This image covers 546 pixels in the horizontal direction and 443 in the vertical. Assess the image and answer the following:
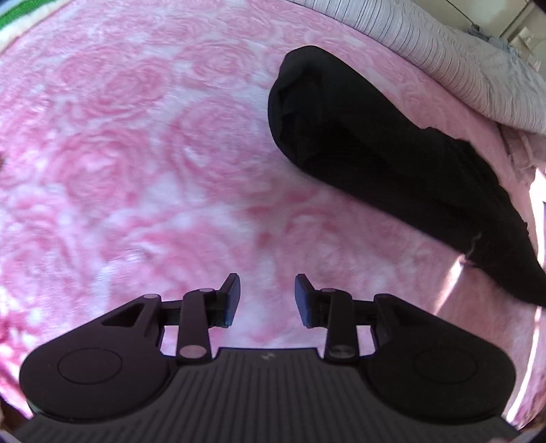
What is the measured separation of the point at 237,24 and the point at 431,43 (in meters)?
0.457

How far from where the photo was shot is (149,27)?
11.95 inches

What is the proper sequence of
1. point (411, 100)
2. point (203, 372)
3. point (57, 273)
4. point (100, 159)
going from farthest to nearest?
point (411, 100) > point (100, 159) > point (57, 273) > point (203, 372)

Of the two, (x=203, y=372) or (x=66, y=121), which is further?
(x=66, y=121)

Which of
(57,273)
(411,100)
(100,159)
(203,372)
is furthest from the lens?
(411,100)

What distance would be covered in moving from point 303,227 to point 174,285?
0.118m

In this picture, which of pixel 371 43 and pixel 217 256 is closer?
pixel 217 256

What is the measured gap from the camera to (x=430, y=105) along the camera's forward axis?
0.450m

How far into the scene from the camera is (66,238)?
6.26 inches

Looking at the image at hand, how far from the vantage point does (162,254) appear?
180 millimetres

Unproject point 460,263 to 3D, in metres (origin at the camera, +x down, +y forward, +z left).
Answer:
(0.066, 0.283, -0.272)

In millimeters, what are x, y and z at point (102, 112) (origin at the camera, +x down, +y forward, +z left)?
(-116, 219, 183)

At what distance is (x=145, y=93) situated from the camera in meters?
0.245

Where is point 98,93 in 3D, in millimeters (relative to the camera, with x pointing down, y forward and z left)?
(-149, 228, 205)

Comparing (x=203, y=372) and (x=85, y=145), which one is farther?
(x=85, y=145)

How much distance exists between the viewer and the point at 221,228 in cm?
20.2

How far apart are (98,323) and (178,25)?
45.6cm

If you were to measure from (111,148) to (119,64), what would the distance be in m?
0.159

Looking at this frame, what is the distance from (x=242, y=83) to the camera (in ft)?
0.966

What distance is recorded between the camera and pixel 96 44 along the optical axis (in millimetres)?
263

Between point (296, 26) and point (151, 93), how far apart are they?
13.59 inches

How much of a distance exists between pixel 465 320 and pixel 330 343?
0.338m

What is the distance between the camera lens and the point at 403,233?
0.258 metres
